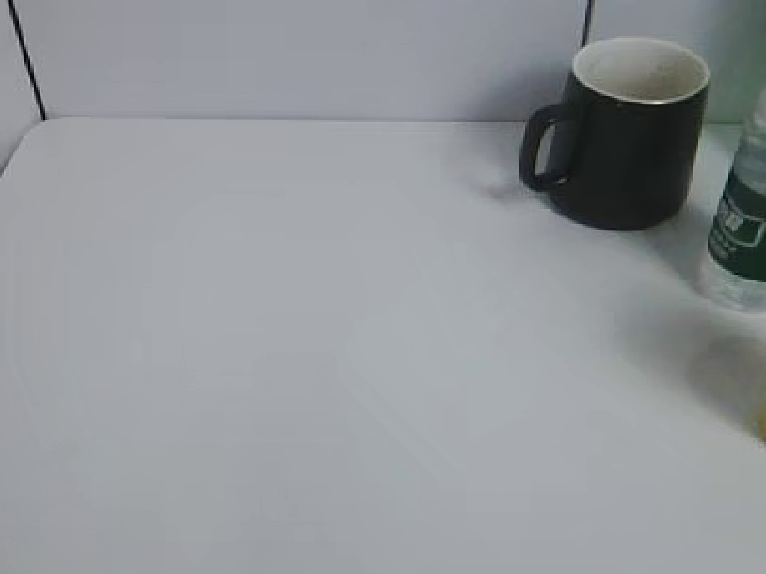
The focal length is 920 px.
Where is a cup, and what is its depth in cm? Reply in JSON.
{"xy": [623, 121], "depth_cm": 53.7}
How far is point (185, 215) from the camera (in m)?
0.60
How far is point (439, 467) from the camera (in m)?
0.45
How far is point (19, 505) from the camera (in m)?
0.44
